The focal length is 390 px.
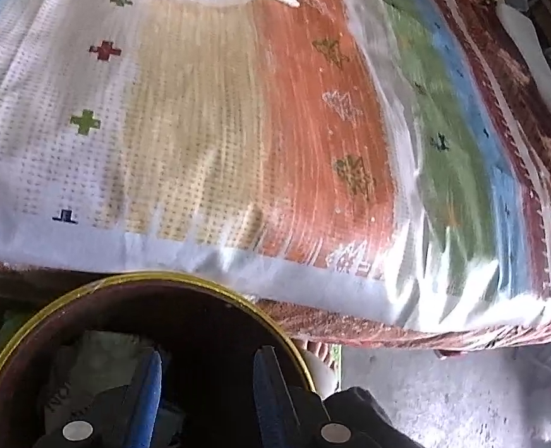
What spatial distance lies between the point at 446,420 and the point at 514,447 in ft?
2.38

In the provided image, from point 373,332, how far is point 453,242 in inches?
4.74

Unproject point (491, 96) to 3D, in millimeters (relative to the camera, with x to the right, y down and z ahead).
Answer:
(379, -224, 574)

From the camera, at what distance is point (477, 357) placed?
4.215 ft

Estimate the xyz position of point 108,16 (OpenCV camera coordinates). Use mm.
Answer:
(-107, -148, 223)

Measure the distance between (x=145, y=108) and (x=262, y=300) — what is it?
16.0 centimetres

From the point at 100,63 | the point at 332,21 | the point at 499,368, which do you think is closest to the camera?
the point at 100,63

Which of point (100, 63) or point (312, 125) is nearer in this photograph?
point (100, 63)

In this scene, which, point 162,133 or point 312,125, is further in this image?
point 312,125

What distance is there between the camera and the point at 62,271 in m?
0.21

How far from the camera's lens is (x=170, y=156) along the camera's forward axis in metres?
0.21

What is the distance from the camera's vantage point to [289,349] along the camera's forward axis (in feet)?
0.89

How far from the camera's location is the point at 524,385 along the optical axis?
1.49 meters

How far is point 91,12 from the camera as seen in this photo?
0.714 ft

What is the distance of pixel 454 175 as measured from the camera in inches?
15.37

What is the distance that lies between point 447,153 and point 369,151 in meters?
0.14

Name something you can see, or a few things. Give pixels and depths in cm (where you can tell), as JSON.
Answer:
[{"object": "bin", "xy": [51, 328]}, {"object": "striped bedspread", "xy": [202, 115], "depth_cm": 22.9}]

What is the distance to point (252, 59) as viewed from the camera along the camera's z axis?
0.906ft
